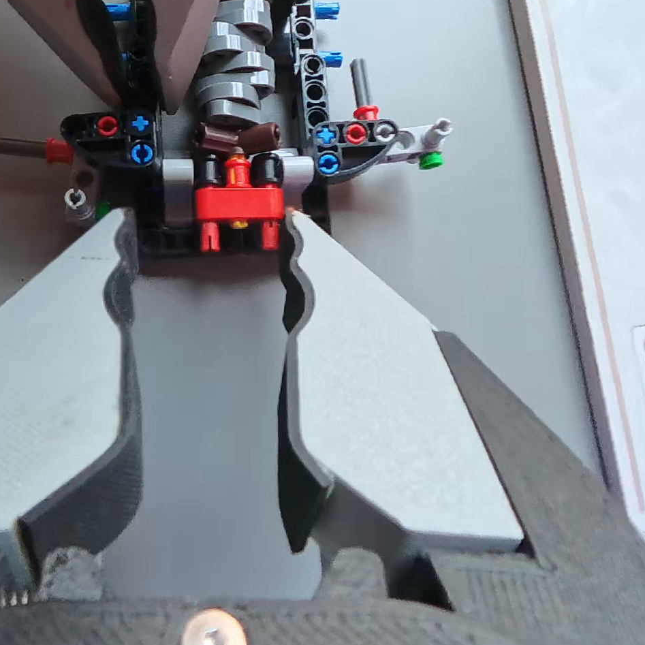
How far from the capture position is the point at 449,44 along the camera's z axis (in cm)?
18.9

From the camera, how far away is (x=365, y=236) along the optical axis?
0.178 m

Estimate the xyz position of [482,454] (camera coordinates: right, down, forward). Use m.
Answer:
(0.020, 0.017, 0.081)

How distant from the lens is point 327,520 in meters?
0.075

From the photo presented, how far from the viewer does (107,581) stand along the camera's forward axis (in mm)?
150

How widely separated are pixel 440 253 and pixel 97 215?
0.108 metres

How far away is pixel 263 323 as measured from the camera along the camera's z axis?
16.7 cm

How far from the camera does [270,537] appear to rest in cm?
16.6

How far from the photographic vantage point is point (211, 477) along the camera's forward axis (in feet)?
0.527

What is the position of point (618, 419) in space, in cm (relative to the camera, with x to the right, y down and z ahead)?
(8.8, 2.9, 19.8)

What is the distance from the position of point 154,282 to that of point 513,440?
0.108 meters

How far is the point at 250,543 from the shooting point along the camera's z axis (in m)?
0.164

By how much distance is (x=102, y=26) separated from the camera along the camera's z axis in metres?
0.113

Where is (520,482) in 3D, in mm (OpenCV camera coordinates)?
(23, 19, 78)
